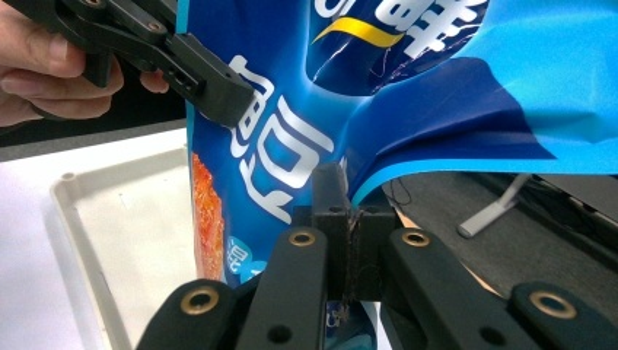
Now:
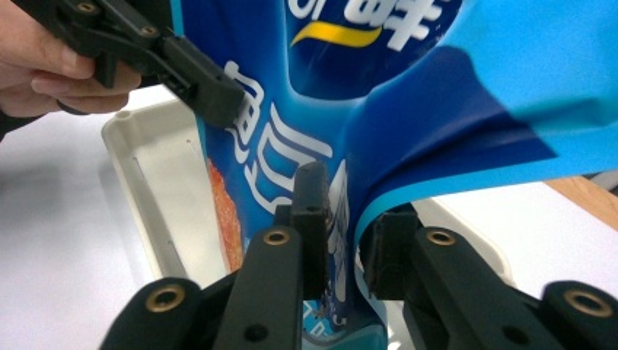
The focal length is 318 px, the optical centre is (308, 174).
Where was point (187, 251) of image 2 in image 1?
[113, 279]
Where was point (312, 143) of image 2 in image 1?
moved
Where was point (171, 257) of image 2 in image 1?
[100, 283]
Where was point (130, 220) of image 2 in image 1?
[69, 257]
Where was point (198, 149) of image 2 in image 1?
[128, 201]
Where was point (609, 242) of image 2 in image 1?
hidden
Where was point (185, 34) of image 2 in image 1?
moved
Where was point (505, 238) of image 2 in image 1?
hidden
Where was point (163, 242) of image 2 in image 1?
[95, 273]
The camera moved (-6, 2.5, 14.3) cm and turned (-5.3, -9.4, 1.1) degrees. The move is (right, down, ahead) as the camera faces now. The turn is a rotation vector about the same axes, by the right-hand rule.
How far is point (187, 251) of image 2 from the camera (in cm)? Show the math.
Match in image 1: (113, 279)
Lens distortion: small
Corrected for the turn = (113, 279) rotated by (5.3, 9.4, -1.1) degrees = (184, 243)
Shift in y = 243 - 251 = -8 px, too small to triangulate
Estimated depth ≈ 24.9 cm
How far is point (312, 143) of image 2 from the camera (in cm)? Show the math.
Match in image 1: it moved, so can't triangulate
Estimated depth ≈ 10.7 cm
